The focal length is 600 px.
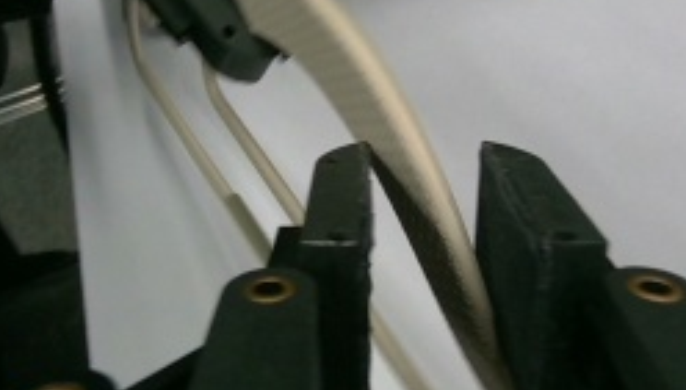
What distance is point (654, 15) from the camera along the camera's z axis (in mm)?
327

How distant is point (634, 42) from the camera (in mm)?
317

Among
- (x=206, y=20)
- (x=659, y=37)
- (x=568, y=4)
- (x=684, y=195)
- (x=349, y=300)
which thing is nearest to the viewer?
(x=349, y=300)

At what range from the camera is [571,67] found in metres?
0.313

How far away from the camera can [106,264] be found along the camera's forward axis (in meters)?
0.284

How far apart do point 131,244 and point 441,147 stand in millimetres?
155

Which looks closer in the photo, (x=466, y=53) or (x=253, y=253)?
(x=253, y=253)

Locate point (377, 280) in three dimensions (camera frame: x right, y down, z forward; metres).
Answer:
(0.015, 0.036, 0.258)

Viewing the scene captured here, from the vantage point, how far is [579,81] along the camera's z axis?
0.307 metres

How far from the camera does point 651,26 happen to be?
32.2 cm

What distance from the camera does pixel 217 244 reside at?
281 mm

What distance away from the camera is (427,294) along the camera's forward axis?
25.1 centimetres

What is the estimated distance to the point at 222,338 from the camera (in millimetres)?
64

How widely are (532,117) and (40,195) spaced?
1196mm

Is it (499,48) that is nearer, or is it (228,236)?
(228,236)

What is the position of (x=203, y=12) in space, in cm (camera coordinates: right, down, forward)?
(-3.4, -4.5, 14.7)

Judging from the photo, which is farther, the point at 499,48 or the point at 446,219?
the point at 499,48

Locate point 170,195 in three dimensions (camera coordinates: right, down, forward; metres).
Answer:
(-0.085, 0.000, 0.303)

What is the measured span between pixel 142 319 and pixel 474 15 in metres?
0.244

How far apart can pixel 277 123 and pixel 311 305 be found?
25.9cm

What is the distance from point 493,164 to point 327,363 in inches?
1.61

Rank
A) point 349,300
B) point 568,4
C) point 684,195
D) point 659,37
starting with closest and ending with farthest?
point 349,300 < point 684,195 < point 659,37 < point 568,4

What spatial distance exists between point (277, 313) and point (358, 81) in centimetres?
5.2
